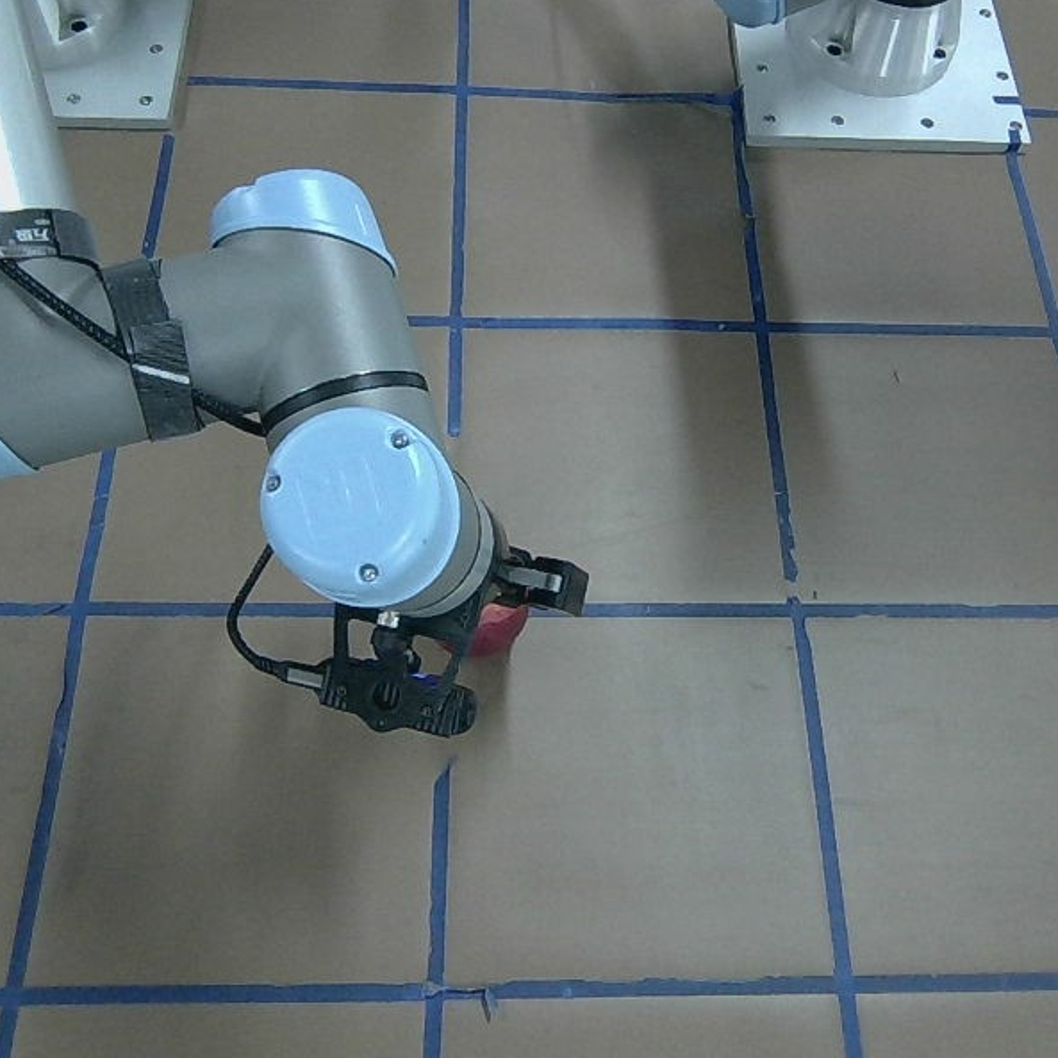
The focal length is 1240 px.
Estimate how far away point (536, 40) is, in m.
1.131
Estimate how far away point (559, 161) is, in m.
1.056
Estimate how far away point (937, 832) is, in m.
0.796
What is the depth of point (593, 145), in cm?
106.4
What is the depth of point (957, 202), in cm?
105.4
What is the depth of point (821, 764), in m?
0.810
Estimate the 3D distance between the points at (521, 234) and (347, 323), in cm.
50.3
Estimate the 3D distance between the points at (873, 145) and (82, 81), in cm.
68.2
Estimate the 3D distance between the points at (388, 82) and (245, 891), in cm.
67.5
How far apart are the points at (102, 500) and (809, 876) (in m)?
0.544
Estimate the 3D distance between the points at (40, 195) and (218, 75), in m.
0.607
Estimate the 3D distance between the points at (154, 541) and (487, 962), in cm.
36.1
